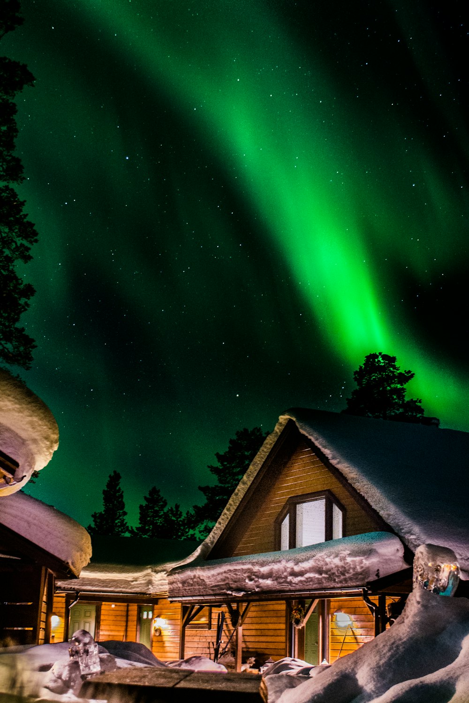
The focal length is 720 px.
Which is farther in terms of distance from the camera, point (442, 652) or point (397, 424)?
point (397, 424)

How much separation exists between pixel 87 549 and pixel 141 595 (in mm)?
12622

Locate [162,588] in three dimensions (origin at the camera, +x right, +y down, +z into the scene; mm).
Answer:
(-2227, 7285, 22172)

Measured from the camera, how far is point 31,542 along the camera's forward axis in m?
10.7

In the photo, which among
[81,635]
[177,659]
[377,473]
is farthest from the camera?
[177,659]

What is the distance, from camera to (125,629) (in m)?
26.3

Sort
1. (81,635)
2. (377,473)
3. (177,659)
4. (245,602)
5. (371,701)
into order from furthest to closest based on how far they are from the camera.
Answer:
(177,659), (245,602), (377,473), (81,635), (371,701)

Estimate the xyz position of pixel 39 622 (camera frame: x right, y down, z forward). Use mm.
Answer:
(-3109, 4318, 11484)

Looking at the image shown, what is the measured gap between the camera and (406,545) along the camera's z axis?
1172 cm

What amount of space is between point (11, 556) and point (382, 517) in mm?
6104

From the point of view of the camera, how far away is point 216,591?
605 inches

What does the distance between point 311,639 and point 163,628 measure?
7590 millimetres

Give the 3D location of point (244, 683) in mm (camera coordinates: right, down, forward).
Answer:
(44, 1523, 3312)

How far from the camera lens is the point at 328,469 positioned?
1545cm

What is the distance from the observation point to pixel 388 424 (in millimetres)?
16938

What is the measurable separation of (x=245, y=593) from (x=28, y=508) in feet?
18.3

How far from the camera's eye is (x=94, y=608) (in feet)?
86.1

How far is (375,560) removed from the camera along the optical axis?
38.0 ft

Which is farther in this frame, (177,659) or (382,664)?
(177,659)

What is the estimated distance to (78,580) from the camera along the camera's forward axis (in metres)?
21.9

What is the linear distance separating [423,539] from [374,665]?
24.6ft

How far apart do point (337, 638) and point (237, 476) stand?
30340mm
